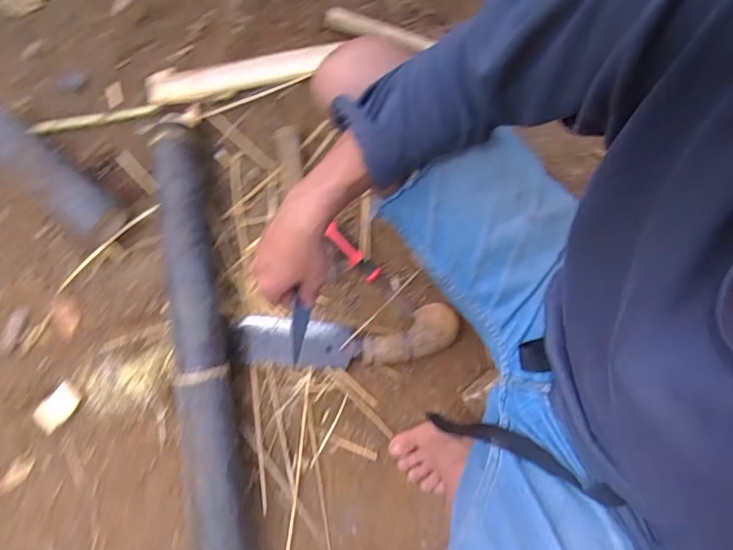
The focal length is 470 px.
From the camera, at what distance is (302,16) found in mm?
809

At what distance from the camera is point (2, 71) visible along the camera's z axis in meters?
0.89

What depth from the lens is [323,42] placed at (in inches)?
31.78

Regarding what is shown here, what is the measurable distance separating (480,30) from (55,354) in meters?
0.79

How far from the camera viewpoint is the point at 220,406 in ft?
2.30

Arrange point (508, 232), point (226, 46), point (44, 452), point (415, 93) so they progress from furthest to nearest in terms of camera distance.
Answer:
point (226, 46) > point (44, 452) > point (508, 232) > point (415, 93)

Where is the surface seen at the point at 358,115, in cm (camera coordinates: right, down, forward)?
(-0.8, -14.6, 42.0)

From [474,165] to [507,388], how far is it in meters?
0.25

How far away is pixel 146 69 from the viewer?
86.4 cm

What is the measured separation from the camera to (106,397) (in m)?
0.74

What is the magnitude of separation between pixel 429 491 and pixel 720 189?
0.62m

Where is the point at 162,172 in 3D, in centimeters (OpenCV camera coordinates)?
(-32.7, -16.4, 71.4)

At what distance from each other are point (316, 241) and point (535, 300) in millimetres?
247

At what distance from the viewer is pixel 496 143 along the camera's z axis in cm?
48.3

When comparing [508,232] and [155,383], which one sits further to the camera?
[155,383]

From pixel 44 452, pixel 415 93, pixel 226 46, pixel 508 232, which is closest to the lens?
pixel 415 93

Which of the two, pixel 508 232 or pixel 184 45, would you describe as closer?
pixel 508 232

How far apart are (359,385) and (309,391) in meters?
0.08

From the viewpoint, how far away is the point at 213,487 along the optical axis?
64.9cm

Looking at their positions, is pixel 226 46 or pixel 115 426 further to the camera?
pixel 226 46

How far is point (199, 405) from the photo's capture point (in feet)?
2.26

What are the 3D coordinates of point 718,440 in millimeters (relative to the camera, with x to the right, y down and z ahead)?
(185, 87, 268)

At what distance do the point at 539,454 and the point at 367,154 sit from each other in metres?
0.34
